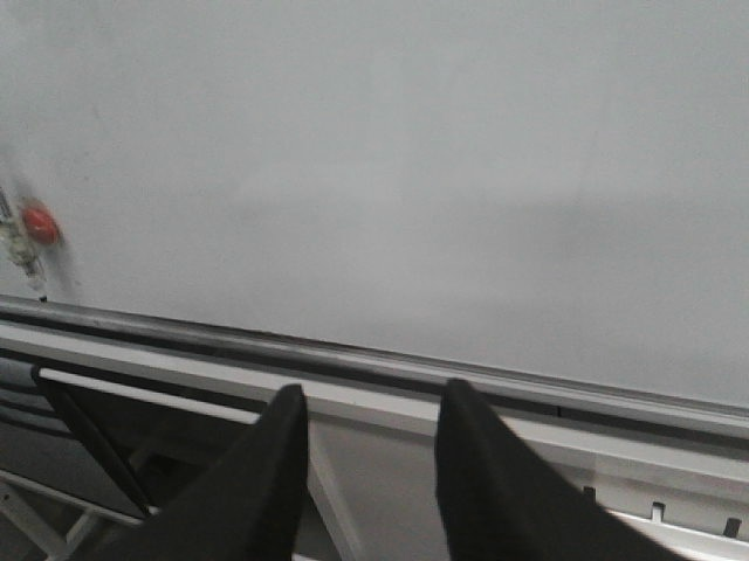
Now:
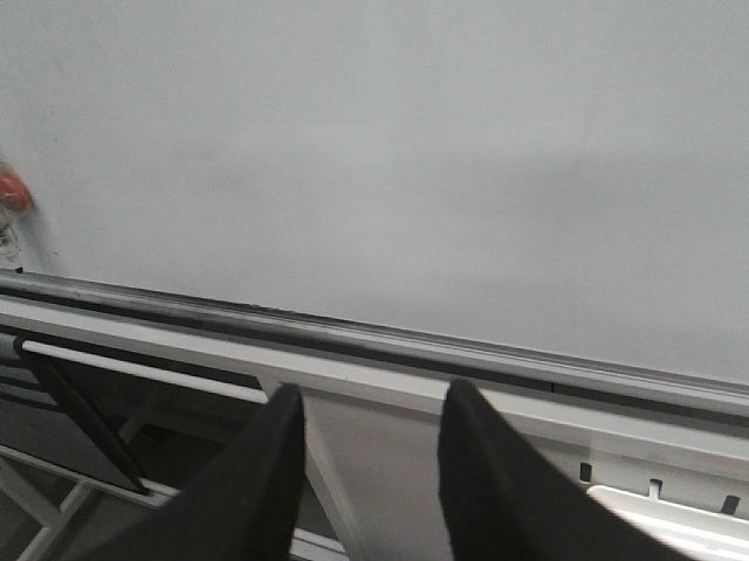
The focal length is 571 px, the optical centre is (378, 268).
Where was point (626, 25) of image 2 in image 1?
[618, 76]
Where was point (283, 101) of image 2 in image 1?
[302, 142]
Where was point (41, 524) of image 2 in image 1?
[46, 553]
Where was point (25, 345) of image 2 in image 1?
[42, 372]
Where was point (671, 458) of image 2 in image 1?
[674, 481]
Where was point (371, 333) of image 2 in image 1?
[382, 359]
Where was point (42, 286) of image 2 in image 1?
[63, 315]
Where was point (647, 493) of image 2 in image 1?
[650, 517]
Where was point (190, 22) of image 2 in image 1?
[217, 71]
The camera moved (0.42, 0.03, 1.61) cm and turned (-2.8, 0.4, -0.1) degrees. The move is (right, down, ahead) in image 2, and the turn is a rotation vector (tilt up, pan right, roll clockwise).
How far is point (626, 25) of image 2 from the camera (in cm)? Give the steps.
In image 1: (618, 76)
Lens distortion: small
Corrected for the turn = (618, 76) rotated by (2.8, -0.4, 0.1) degrees = (618, 45)
Disparity in y = 45 - 25 = 20 px
Pixels from centre = 45 - 268 = -223 px
Depth = (focal length · move down - pixels from centre · move ahead) / disparity = (571 · 0.03 - (-223) · 1.61) / 20 = (17.13 - (-359.03)) / 20 = 376.16 / 20 = 18.8 cm
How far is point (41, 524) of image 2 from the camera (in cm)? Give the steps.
In image 1: (46, 553)
Lens distortion: small
Corrected for the turn = (46, 553) rotated by (2.8, -0.4, 0.1) degrees = (48, 519)
Disparity in x = 48 - 41 = 7 px, too small to triangulate
Estimated depth ≈ 116.8 cm
